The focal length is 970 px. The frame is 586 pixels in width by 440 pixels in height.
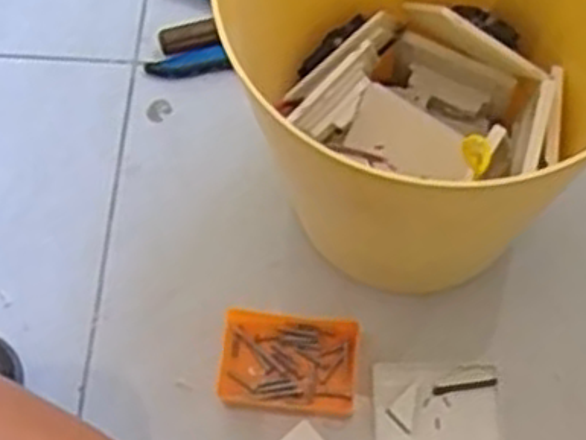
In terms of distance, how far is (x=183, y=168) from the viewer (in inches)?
29.50

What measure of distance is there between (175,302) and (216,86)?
17.6 centimetres

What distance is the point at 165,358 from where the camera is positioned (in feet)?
2.290

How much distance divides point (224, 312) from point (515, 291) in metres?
0.208

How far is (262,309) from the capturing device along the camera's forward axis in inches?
27.60

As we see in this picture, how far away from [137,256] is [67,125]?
125 millimetres

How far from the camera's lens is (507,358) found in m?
0.679

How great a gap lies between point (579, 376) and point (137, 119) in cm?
38.0

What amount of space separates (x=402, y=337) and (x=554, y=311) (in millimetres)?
109

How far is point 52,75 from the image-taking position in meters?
0.784

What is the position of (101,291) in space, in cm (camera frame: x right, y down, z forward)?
(-14.2, 5.2, 71.7)

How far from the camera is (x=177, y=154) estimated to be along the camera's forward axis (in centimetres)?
75.4

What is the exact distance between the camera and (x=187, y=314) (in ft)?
2.331

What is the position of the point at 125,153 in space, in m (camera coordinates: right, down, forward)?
(-0.131, -0.053, 0.755)

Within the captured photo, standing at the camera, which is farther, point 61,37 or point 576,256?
point 61,37

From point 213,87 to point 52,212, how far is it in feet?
0.521

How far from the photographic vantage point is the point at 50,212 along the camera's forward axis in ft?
2.419

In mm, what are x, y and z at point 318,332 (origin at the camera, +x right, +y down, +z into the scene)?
(18, 79, 686)

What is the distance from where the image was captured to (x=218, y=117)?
757 mm
